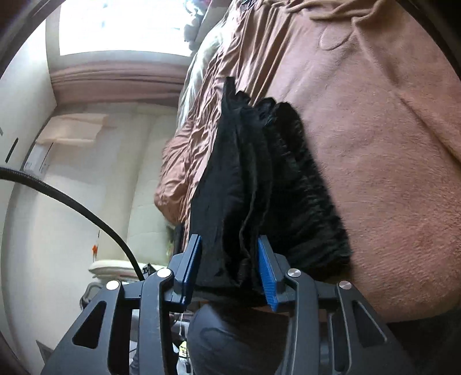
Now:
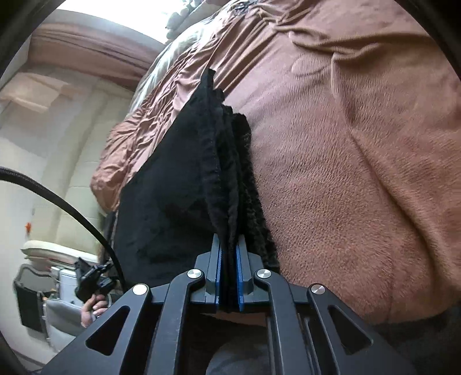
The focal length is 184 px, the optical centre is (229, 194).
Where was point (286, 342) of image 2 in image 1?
on the gripper
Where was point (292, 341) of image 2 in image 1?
on the gripper
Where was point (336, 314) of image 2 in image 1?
on the gripper
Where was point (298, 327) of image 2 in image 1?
on the gripper
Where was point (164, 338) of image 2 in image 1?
on the gripper
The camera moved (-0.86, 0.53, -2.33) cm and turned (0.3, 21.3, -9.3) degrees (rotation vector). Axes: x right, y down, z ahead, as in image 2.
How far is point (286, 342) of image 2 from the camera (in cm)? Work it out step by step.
Match in image 1: it moves with the camera, so can't triangulate
Estimated depth ≈ 4.2 cm
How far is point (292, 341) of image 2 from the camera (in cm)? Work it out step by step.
Match in image 1: it moves with the camera, so can't triangulate
Estimated depth ≈ 4.2 cm
